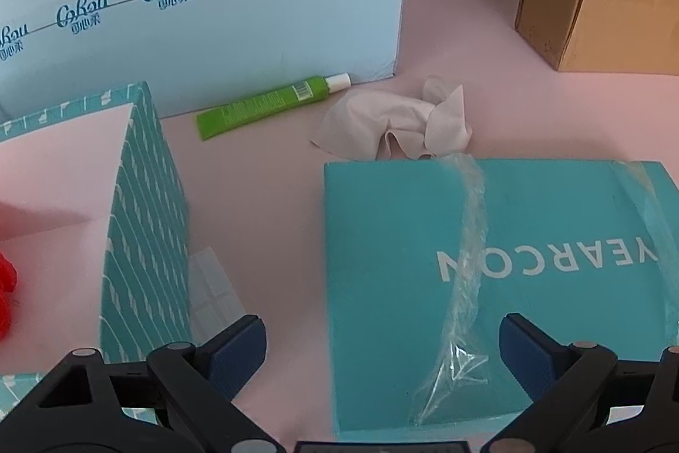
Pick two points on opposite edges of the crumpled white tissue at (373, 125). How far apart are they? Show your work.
Actual span: about 13.5 cm
Edge pixels: (312, 135), (464, 112)
Apparent span = sqrt((464 - 312)^2 + (135 - 112)^2) = 154 px
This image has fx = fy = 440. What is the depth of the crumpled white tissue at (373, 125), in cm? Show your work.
Distance = focal length * actual span / apparent span = 440 * 13.5 / 154 = 38.6 cm
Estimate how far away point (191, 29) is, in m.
0.33
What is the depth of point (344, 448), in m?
0.06
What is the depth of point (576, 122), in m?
0.43
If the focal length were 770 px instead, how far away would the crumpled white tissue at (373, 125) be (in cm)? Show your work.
Distance = focal length * actual span / apparent span = 770 * 13.5 / 154 = 67.5 cm
